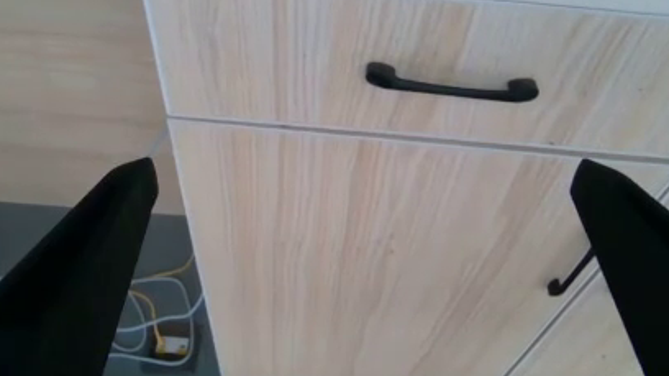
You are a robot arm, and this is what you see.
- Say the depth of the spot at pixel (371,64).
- 40.2cm.
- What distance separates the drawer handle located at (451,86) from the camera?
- 40.1cm.
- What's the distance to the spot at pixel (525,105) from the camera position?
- 43.0cm.
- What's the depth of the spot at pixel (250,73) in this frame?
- 41.7cm.
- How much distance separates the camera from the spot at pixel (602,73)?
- 40.3cm.
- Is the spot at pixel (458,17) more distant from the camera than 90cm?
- No.
